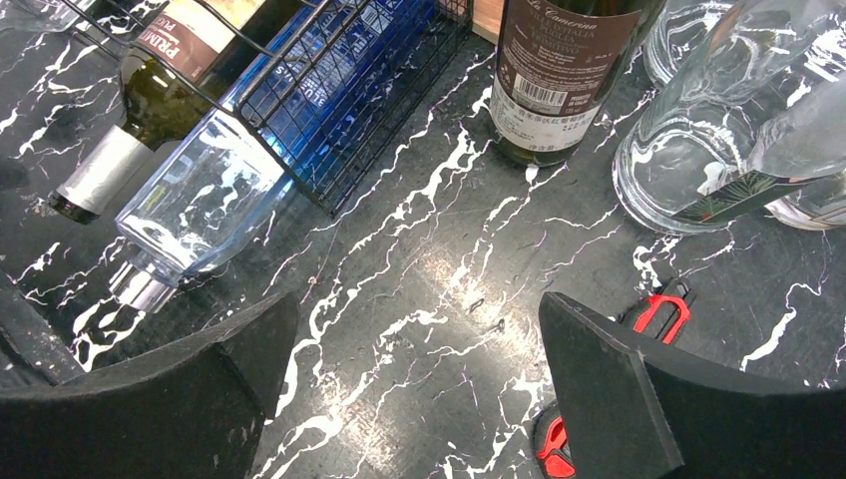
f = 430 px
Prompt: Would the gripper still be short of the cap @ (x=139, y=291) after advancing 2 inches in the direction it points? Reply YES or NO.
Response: YES

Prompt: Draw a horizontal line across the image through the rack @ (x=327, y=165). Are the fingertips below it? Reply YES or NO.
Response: YES

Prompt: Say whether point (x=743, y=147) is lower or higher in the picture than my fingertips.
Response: higher

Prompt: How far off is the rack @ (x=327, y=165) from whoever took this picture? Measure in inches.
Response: roughly 13.1 inches

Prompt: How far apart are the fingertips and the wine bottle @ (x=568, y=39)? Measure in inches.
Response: roughly 5.4 inches

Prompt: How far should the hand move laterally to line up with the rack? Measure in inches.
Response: left 2.7 inches

